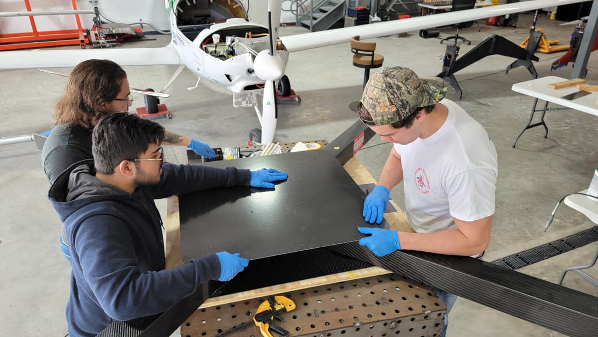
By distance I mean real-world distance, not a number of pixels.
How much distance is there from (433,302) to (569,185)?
12.2ft

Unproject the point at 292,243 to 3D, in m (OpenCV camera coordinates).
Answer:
(-0.03, 0.28, 1.41)

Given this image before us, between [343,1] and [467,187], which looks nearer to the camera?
[467,187]

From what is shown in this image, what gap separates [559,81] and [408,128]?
413 cm

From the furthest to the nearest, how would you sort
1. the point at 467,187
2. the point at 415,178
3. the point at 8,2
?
the point at 8,2 → the point at 415,178 → the point at 467,187

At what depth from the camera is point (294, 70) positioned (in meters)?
8.46

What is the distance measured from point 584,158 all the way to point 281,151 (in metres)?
4.35

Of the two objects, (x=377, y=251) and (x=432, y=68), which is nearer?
(x=377, y=251)

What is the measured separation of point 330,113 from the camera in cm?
620

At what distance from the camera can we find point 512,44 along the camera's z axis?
702 centimetres

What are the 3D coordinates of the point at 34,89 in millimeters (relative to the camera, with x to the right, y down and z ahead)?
(-5127, -1519, 7305)

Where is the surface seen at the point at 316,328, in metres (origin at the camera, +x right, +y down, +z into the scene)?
(0.06, 0.57, 1.34)

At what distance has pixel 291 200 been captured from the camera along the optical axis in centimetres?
169

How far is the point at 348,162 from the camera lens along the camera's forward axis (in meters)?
2.37

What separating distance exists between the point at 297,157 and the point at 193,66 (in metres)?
4.21

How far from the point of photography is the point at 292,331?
1.33 m

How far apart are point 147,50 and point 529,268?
581cm

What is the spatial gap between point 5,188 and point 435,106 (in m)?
4.82

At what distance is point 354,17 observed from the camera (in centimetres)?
1122

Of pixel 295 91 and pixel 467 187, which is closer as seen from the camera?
pixel 467 187

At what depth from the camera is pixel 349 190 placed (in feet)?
5.70

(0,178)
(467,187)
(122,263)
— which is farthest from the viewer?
(0,178)

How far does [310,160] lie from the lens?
2027 mm
